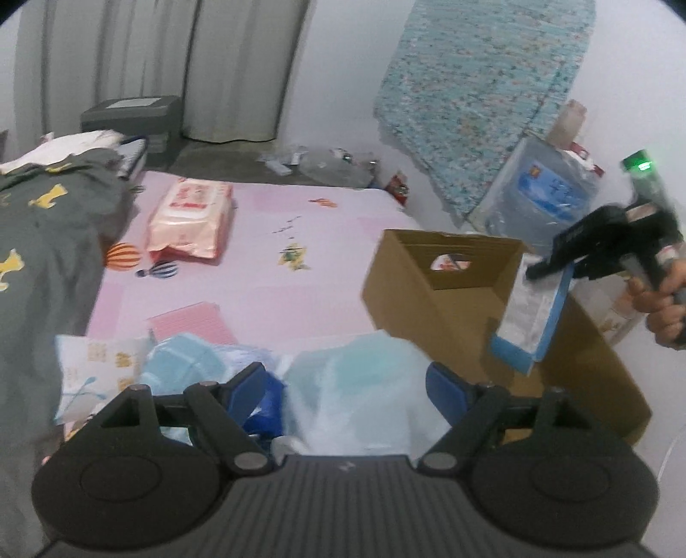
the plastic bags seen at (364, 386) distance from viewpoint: 23.5 centimeters
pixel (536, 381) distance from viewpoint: 42.0 centimeters
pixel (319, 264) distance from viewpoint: 49.3 centimeters
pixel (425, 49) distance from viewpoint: 137.5 centimeters
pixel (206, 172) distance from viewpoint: 163.5 centimeters
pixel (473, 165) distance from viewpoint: 123.8 centimeters
